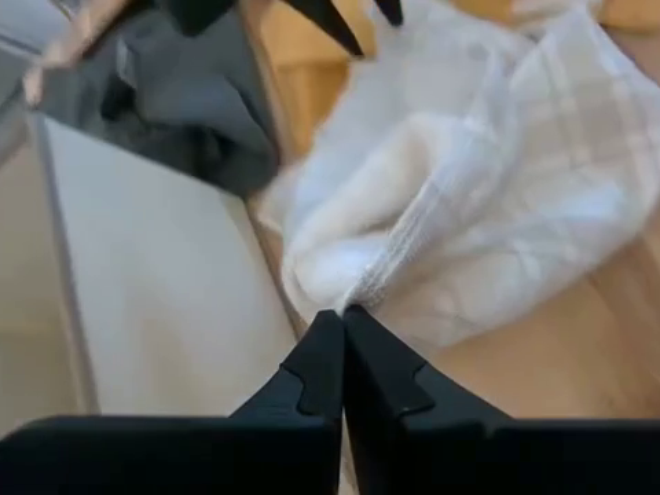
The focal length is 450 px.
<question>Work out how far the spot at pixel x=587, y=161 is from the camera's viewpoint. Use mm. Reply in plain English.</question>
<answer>The spot at pixel x=587, y=161 sits 267 millimeters from the camera.</answer>
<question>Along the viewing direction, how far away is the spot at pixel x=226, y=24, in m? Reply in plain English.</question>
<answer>From where the picture was taken, the spot at pixel x=226, y=24 is about 0.455 meters away.</answer>
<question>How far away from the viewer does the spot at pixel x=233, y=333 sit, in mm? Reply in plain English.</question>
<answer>Relative to the camera, the spot at pixel x=233, y=333 sits at a depth of 305 millimeters.</answer>
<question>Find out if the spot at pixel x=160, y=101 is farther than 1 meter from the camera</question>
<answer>No</answer>
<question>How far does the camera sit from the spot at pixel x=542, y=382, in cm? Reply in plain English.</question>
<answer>Relative to the camera, the spot at pixel x=542, y=382 sits at a depth of 29.1 centimeters.</answer>
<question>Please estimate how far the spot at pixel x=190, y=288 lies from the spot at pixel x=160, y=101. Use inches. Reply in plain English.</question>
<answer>The actual distance between the spot at pixel x=190, y=288 and the spot at pixel x=160, y=101 is close to 10.0 inches.</answer>
